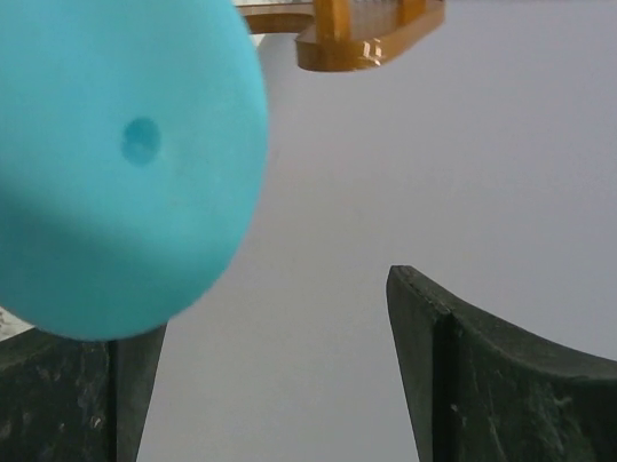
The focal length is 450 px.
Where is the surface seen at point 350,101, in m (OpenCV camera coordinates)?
(0.052, -0.158, 0.546)

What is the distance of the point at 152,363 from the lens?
13.0 cm

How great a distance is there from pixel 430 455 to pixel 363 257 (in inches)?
13.23

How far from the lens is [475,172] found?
446 mm

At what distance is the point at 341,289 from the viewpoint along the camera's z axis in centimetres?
43.3

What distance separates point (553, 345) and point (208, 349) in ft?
1.313

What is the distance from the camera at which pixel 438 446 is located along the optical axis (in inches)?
4.00

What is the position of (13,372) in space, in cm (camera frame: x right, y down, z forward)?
(-4.4, 2.1, 6.7)

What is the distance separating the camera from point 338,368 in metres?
0.398

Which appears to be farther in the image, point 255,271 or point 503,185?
point 255,271

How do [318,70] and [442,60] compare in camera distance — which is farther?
[442,60]

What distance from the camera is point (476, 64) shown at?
1.674 feet

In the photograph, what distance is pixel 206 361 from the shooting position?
439mm

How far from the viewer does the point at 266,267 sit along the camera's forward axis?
0.470 m

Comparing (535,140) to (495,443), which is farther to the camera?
(535,140)

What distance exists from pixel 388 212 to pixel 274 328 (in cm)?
16.2

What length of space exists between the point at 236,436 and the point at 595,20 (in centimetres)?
56.4

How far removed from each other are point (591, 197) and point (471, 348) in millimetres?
388

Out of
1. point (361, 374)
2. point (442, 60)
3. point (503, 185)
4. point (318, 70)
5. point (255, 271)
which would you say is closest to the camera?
point (318, 70)

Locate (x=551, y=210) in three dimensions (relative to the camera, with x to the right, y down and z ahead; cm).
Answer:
(21.7, -1.8, 40.3)

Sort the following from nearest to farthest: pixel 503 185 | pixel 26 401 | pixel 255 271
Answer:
pixel 26 401 → pixel 503 185 → pixel 255 271

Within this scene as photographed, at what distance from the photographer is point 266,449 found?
0.384 meters

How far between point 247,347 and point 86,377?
1.168ft
